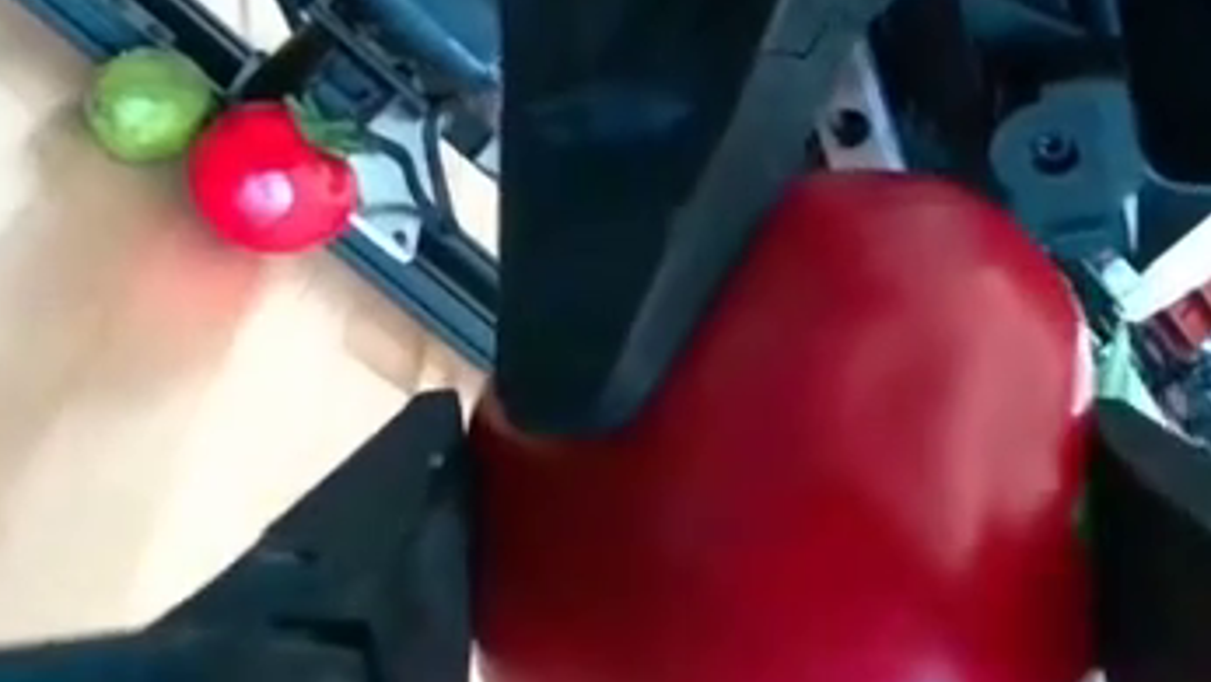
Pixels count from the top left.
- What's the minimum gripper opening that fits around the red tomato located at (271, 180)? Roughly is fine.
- About 7 centimetres.
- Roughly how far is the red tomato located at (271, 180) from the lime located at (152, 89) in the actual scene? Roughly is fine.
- About 6 centimetres.
